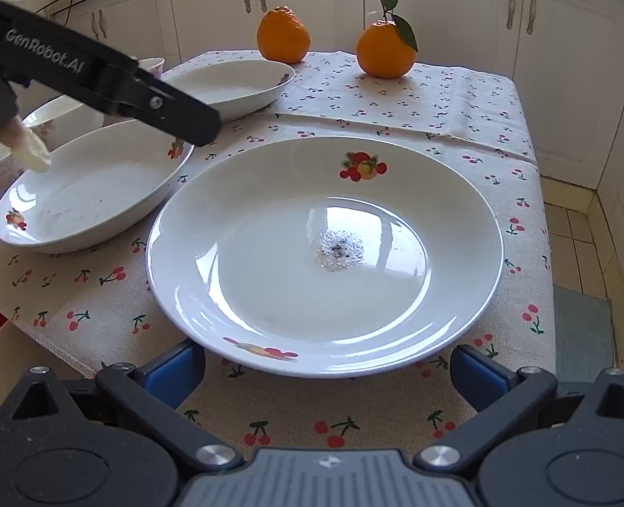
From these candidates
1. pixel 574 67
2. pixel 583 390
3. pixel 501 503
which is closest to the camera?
pixel 501 503

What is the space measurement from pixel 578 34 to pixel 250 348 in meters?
1.165

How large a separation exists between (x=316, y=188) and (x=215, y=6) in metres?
1.254

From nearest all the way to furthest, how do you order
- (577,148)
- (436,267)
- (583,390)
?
(583,390) → (436,267) → (577,148)

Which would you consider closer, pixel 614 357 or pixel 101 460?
pixel 101 460

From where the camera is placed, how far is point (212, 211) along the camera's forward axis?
0.739 ft

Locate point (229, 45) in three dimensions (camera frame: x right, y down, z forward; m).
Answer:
(-0.305, -0.752, 1.217)

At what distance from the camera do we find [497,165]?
287mm

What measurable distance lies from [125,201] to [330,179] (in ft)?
0.509

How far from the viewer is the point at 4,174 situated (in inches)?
10.33

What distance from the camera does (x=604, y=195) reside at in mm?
935

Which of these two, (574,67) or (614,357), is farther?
(574,67)

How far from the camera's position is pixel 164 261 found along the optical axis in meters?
0.179

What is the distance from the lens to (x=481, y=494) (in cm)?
4.4

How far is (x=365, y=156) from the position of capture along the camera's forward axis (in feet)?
0.824

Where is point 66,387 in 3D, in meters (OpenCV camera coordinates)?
(-0.063, 0.034, 0.078)

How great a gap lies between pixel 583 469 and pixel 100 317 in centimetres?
21.5

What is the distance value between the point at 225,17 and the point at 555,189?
1.285m

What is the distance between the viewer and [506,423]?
0.204ft

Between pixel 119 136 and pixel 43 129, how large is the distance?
103mm

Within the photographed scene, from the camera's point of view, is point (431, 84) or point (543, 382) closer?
point (543, 382)

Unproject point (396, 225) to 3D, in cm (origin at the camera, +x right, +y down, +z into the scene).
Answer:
(5.0, -1.7, 22.3)

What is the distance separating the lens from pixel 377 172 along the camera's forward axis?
0.248m
